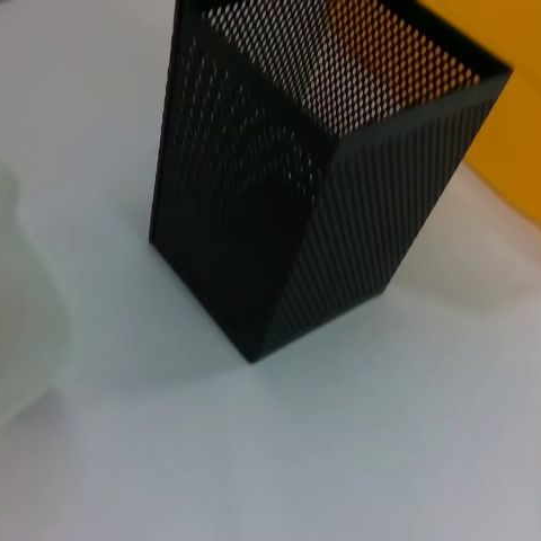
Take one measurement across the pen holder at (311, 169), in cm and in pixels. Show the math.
True size ~ 9.7 cm
Edges: (158, 160), (440, 193)
Apparent size = sqrt((440 - 158)**2 + (193 - 160)**2) = 284 px
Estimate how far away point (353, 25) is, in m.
0.240
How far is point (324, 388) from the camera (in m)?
0.250
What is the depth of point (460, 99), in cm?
19.1
